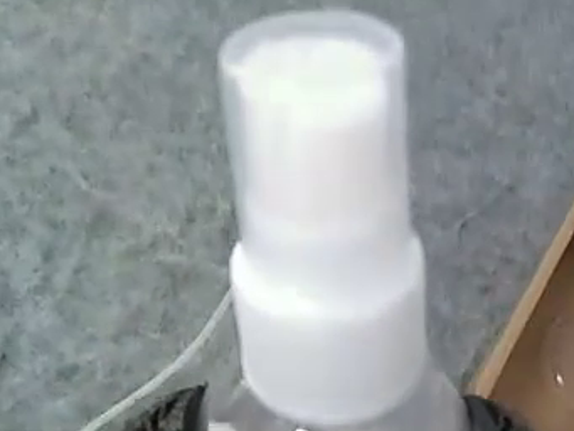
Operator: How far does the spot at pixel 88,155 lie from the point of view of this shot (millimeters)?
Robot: 453
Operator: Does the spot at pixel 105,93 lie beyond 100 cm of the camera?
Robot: nope
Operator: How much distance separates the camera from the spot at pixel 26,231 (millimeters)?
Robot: 422
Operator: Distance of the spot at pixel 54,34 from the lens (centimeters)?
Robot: 51.2
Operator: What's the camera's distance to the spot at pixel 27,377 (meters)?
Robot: 0.382
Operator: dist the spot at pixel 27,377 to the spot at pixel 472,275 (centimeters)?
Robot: 24.3
